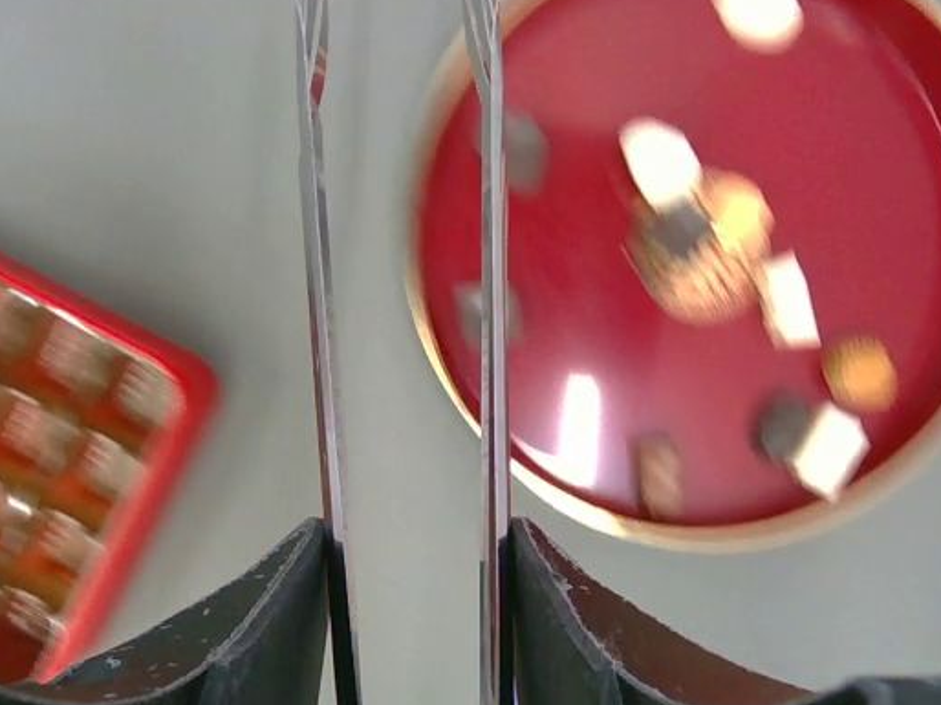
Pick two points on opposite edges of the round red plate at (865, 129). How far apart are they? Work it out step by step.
True span: about 25.0 cm
Edge pixels: (758, 54), (766, 541)
Span in the image = sqrt((766 - 758)^2 + (541 - 54)^2) = 487 px
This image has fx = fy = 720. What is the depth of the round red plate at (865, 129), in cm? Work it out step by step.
Distance = focal length * true span / span in the image = 720 * 25.0 / 487 = 37.0 cm
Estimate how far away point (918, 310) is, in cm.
37.8
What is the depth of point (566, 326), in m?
0.374
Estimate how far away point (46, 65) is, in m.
0.360
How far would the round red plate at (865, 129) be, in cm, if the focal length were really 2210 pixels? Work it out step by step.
Distance = focal length * true span / span in the image = 2210 * 25.0 / 487 = 113.4 cm
